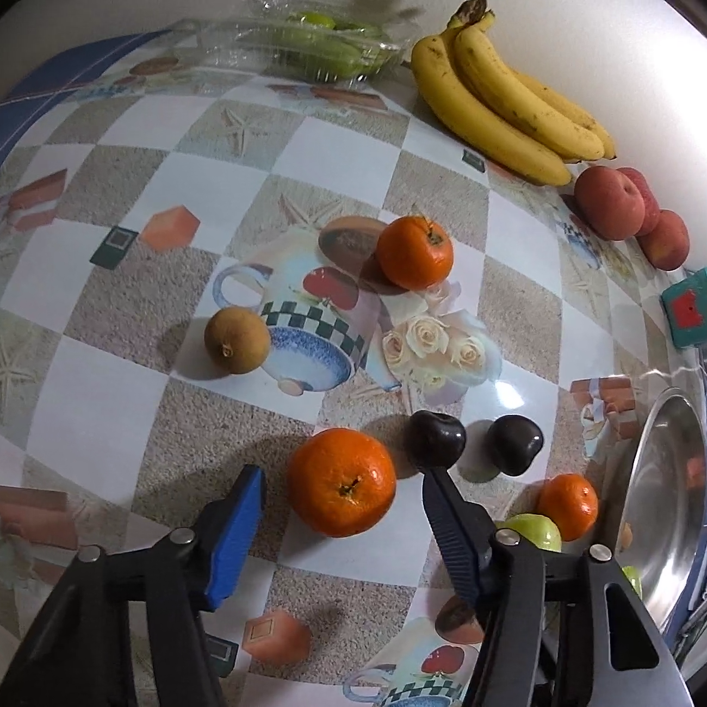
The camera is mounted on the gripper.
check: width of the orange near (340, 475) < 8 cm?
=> yes
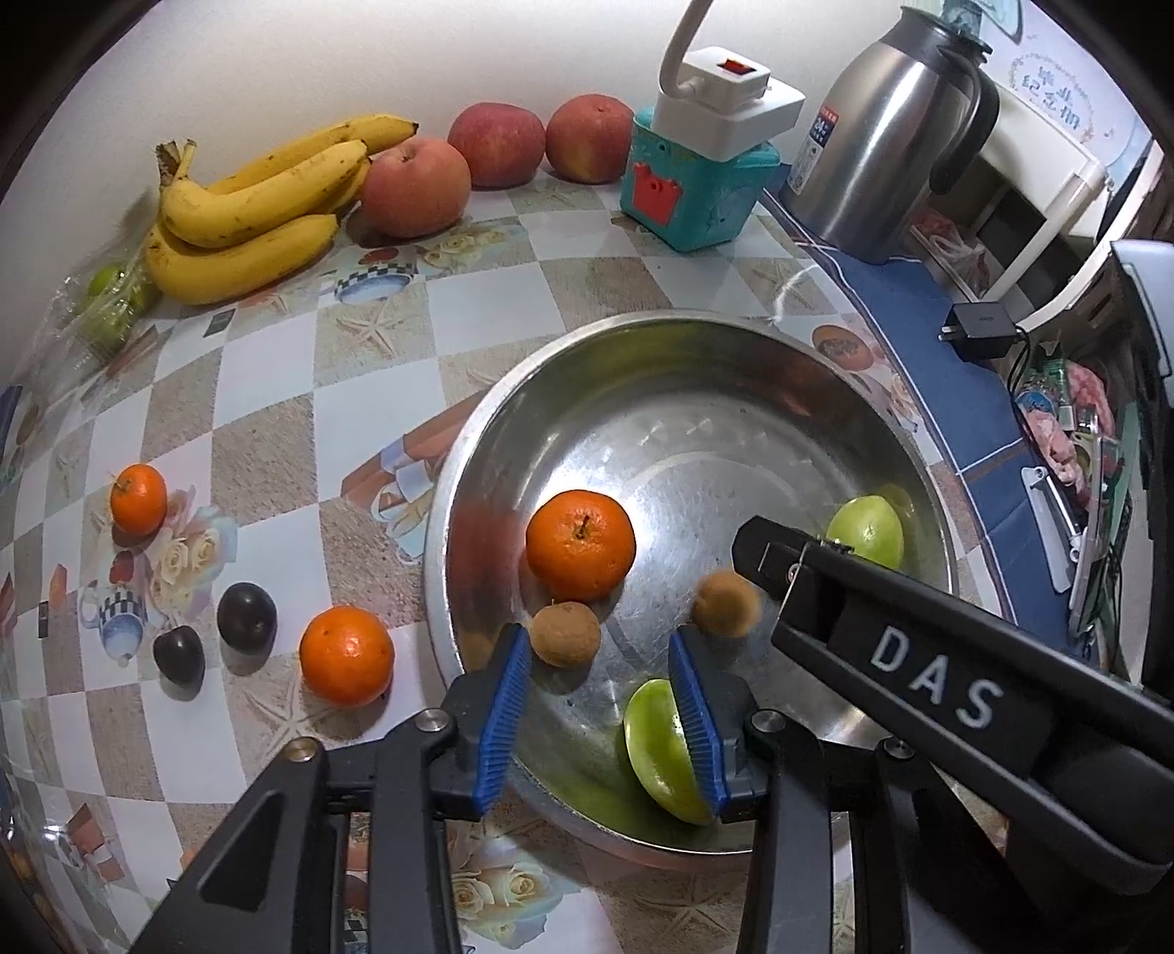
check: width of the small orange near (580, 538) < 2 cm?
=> no
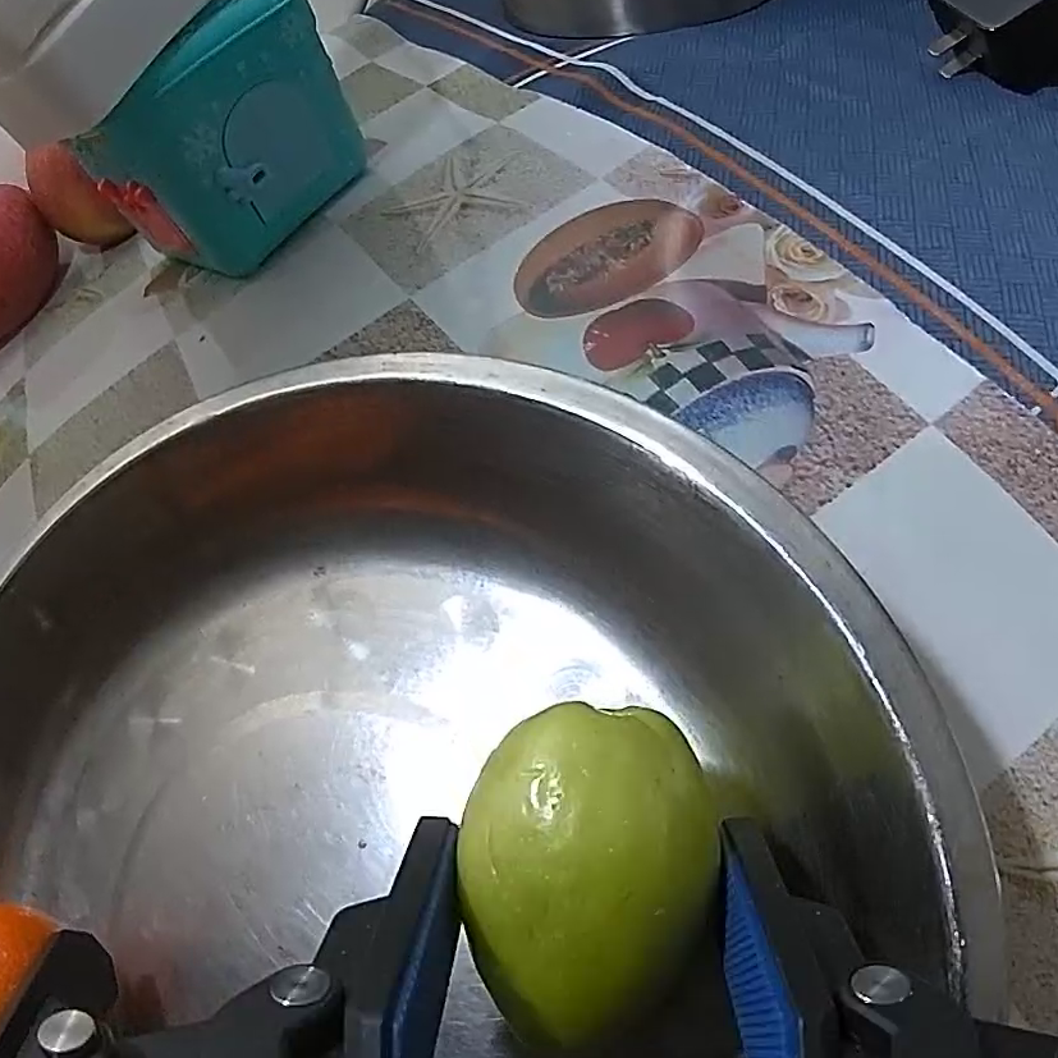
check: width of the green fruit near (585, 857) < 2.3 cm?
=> no
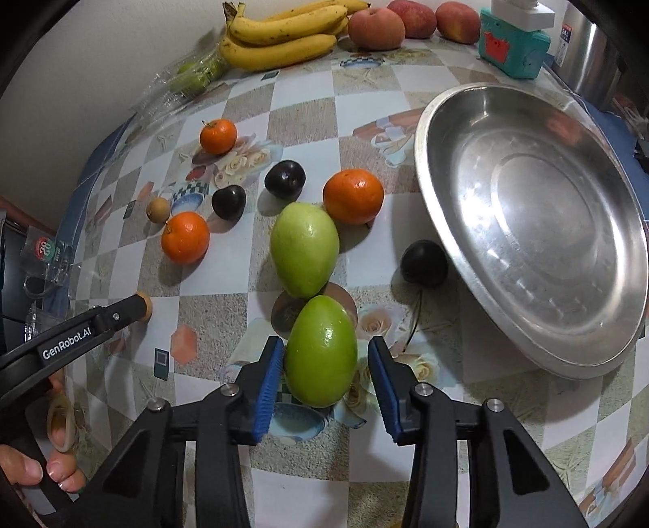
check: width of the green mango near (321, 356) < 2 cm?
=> no
